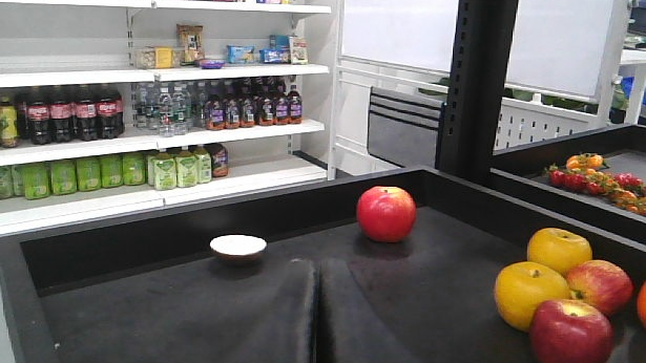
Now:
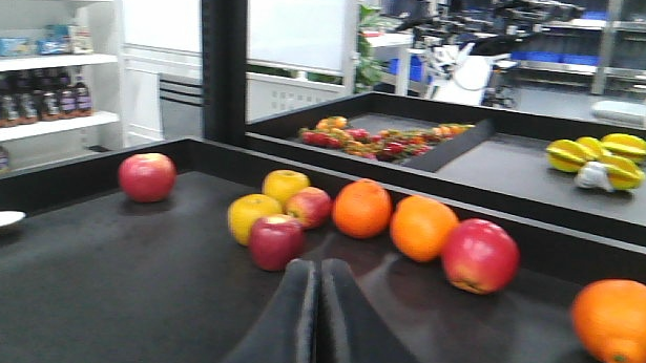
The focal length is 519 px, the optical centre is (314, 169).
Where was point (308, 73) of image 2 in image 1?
[545, 97]
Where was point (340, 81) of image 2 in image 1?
[592, 109]
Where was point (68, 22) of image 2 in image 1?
[289, 33]
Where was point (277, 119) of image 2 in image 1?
[521, 151]
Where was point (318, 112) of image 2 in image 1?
[568, 146]
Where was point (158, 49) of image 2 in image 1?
[373, 62]
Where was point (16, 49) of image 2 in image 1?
[243, 57]
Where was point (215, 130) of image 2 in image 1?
[455, 163]
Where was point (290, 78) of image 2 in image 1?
[521, 100]
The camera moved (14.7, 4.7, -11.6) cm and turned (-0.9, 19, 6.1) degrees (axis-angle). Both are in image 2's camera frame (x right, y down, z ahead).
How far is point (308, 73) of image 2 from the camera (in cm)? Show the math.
Match in image 1: (545, 97)
Lens distortion: small
With the camera's turn undone = (545, 97) rotated by (0.9, -19, -6.1) degrees = (352, 81)
Parallax in x = 352 − 308 = 44 px
Pixels from centre = 352 − 314 = 38 px
Depth = (focal length × move right − pixels from centre × move ahead) / parallax = (519 × 14.7 − 38 × (-11.6)) / 44 = (7629.3 − (-440.8)) / 44 = 8070.1 / 44 = 183.4 cm
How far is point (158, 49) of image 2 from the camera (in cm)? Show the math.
Match in image 1: (373, 62)
Lens distortion: small
With the camera's turn undone = (373, 62) rotated by (0.9, -19, -6.1) degrees = (186, 55)
Parallax in x = 186 − 158 = 28 px
Pixels from centre = 186 − 314 = -128 px
Depth = (focal length × move right − pixels from centre × move ahead) / parallax = (519 × 14.7 − (-128) × (-11.6)) / 28 = (7629.3 − 1484.8) / 28 = 6144.5 / 28 = 219.4 cm
